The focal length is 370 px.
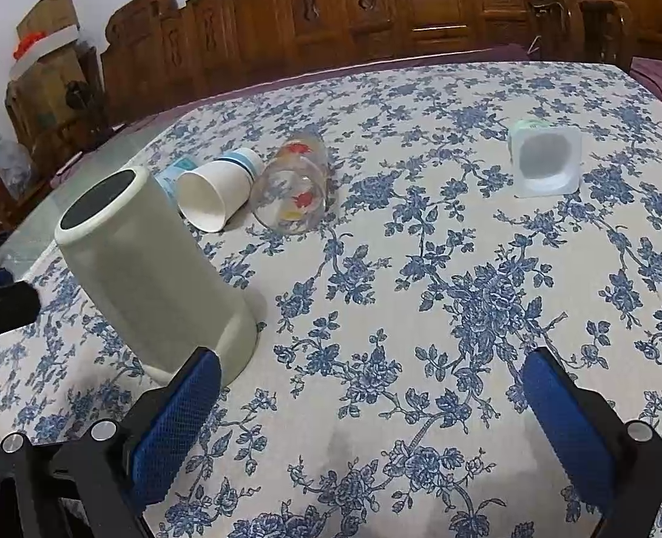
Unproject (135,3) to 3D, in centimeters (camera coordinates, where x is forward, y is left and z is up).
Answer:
(135.3, 105.6, 131.3)

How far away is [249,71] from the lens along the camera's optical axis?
4.587 ft

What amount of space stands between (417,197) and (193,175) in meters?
0.217

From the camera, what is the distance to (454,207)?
30.0 cm

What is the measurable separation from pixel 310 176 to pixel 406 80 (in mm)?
411

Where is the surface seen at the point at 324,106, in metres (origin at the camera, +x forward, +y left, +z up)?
(0.583, 0.014, 0.270)

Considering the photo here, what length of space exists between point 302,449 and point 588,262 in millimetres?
224

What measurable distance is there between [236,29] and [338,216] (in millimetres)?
1431

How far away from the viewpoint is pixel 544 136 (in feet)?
0.830

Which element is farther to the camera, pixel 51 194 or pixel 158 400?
pixel 51 194

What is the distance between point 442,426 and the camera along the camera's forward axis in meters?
0.176

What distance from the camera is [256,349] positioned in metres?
0.249

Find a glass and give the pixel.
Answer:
(292, 191)

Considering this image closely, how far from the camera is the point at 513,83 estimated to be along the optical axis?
1.604ft

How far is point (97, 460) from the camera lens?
0.204 ft

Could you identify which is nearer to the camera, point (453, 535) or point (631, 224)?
point (453, 535)

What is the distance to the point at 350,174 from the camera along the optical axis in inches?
15.26

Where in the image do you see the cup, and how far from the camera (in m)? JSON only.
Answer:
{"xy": [156, 276], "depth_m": 0.183}

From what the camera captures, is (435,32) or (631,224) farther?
(435,32)
